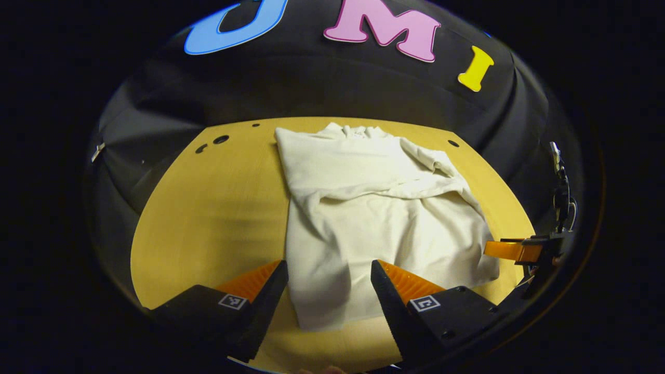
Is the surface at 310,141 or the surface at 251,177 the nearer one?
the surface at 251,177
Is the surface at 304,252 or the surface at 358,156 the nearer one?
the surface at 304,252
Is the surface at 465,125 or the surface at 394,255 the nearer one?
the surface at 394,255
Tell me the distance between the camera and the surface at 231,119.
42.2 centimeters
